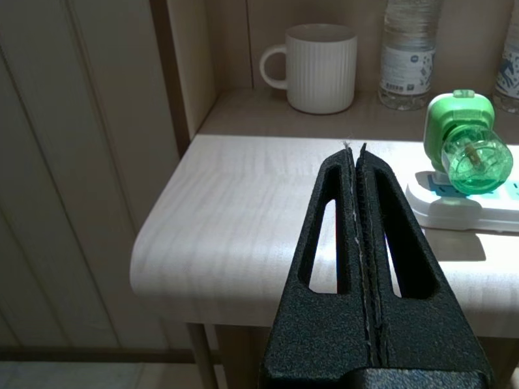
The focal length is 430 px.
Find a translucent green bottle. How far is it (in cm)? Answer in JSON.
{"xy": [465, 148], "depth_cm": 30.3}
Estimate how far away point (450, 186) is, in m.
0.364
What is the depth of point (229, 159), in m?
0.454
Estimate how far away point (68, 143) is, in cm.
73.4
